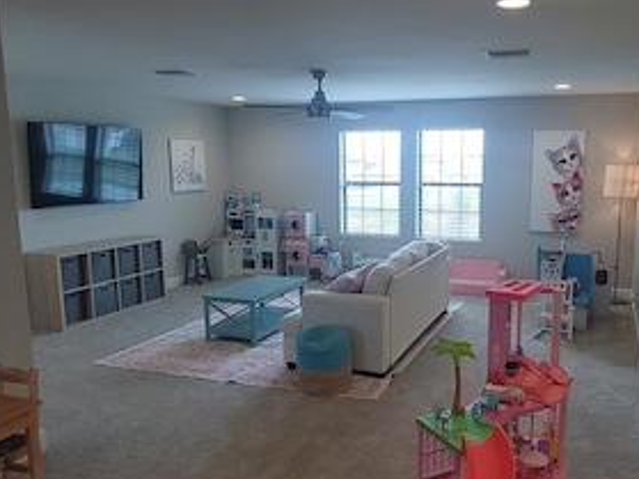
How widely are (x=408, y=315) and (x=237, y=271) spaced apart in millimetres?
3854

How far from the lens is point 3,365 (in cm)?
315

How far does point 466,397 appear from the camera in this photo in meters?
3.55

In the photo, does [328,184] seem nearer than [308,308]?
No

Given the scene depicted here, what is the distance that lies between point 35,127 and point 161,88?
121 cm

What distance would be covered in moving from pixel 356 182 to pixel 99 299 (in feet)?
11.4

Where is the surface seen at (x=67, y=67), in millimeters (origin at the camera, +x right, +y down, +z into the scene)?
(-1994, -1430, 4888)

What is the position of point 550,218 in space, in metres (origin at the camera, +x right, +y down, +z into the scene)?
(2.89, -0.25, 6.22)

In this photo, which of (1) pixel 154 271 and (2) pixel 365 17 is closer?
(2) pixel 365 17

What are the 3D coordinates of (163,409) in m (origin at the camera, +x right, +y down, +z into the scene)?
(-0.94, 1.09, 3.75)

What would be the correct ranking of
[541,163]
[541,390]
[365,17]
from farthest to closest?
[541,163] > [365,17] > [541,390]

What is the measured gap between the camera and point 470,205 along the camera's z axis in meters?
6.83

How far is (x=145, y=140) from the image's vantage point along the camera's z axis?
273 inches

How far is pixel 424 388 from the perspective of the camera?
376cm

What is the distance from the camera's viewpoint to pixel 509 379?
2196 millimetres

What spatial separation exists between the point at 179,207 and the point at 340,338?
13.9 ft

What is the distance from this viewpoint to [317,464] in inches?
116

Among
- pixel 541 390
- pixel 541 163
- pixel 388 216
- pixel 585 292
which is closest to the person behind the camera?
pixel 541 390

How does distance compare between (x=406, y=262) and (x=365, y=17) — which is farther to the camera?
(x=406, y=262)

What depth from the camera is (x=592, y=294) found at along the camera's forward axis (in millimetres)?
5171

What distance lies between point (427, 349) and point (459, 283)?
2.11 meters

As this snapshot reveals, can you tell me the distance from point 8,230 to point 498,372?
2.56 meters

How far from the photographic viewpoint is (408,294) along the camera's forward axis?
434cm
